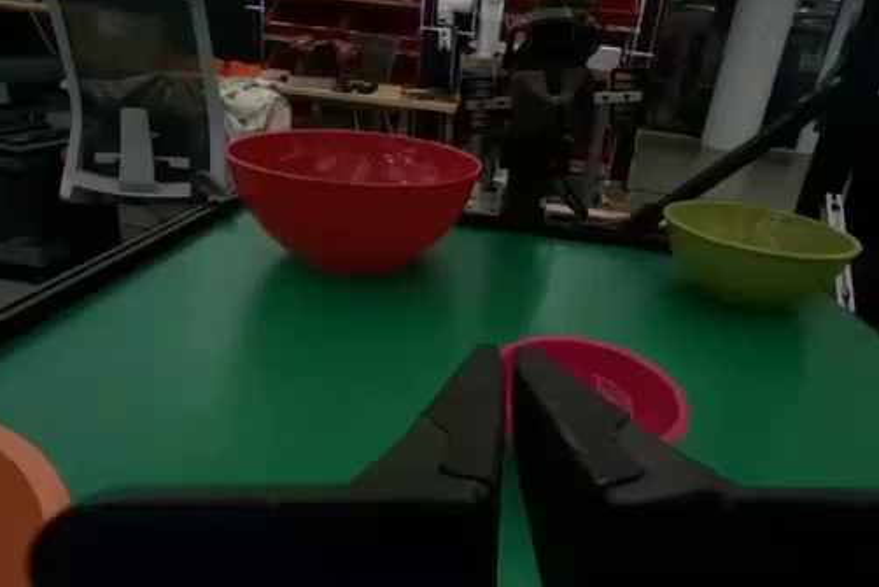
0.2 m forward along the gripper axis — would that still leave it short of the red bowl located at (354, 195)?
Yep
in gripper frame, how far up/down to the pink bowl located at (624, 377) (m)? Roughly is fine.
0.14 m down
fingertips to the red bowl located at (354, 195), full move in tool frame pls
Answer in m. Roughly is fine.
0.11 m left; 0.04 m down; 0.38 m forward
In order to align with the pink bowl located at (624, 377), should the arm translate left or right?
Right
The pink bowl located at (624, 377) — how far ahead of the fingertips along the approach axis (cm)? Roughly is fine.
24 cm
